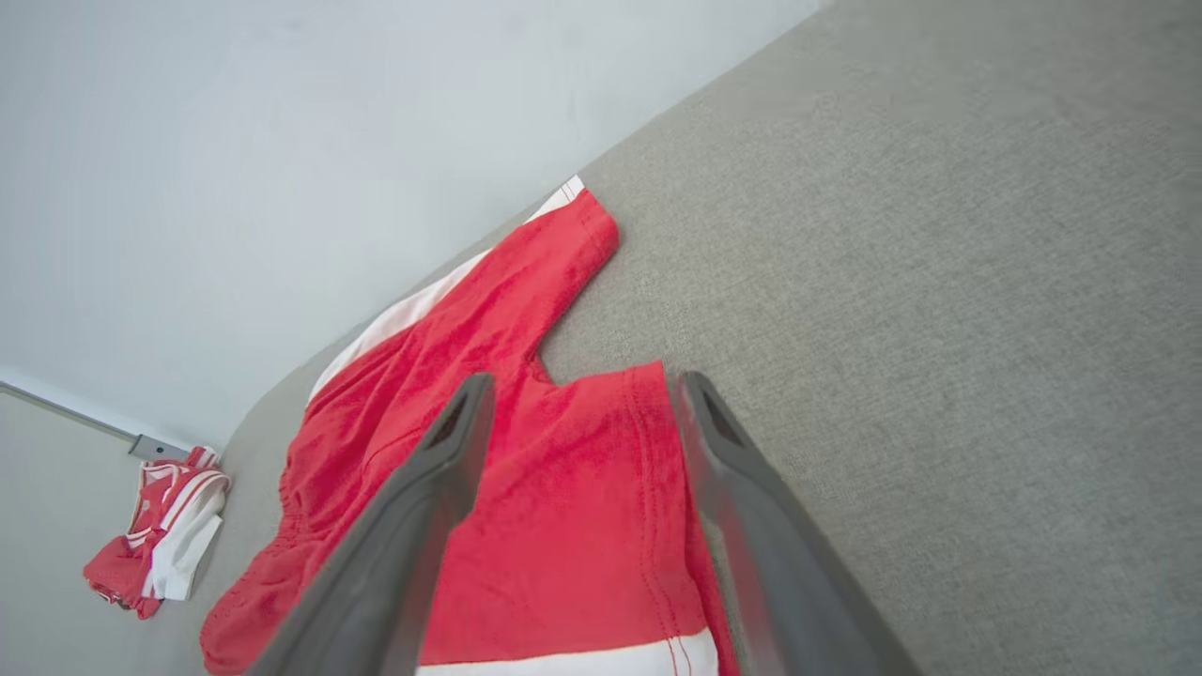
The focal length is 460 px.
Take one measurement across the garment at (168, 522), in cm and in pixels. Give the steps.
Real size: about 18.2 cm
Edges: (122, 606), (209, 449)
Size in the image = sqrt((209 - 122)^2 + (606 - 449)^2) = 179 px
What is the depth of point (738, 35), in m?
0.493
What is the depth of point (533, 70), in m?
0.506
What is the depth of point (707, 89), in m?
0.374
